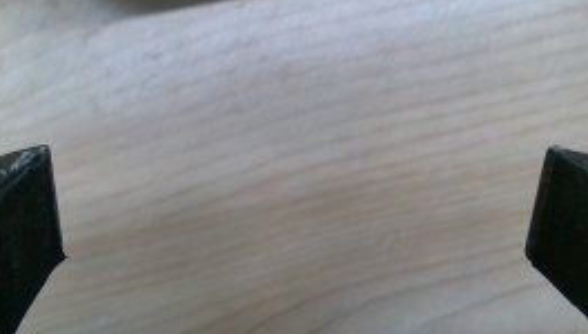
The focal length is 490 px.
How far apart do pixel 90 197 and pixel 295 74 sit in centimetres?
6.6

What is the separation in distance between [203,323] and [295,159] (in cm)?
5.2

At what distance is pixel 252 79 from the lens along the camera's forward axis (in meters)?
0.13

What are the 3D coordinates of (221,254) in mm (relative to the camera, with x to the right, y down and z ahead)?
(-20, 24, 133)

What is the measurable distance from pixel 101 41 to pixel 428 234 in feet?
0.34

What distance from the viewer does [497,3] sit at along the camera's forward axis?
0.14 metres

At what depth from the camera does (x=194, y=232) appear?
0.13 meters

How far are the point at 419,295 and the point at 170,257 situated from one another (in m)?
0.07

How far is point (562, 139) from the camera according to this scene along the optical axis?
141mm

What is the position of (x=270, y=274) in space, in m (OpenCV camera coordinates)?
(-0.007, 0.030, 0.134)

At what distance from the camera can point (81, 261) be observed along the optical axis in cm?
12.8

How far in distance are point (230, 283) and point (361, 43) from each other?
0.08 m

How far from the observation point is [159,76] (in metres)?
0.13

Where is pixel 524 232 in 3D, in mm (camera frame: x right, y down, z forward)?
(63, 18, 141)

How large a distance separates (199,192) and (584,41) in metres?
0.11

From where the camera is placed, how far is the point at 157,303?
0.429 ft

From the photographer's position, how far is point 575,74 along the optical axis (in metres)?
0.14

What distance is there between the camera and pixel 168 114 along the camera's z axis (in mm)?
130
